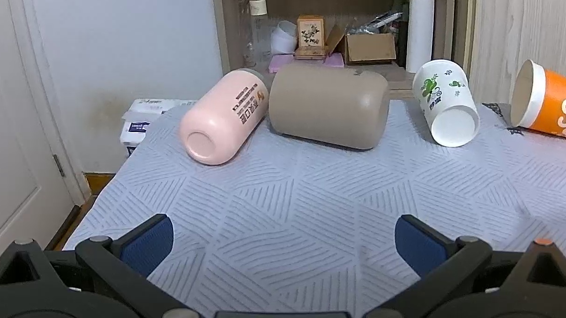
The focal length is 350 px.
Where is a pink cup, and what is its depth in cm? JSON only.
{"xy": [224, 121], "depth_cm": 30.6}
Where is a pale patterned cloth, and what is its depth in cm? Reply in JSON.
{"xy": [322, 212], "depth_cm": 26.2}
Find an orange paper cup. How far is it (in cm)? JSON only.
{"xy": [565, 109], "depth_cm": 28.9}
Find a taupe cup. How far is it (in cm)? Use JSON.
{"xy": [327, 109], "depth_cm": 31.3}
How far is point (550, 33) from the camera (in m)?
0.538
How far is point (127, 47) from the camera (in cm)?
109.1
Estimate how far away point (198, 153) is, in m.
0.318
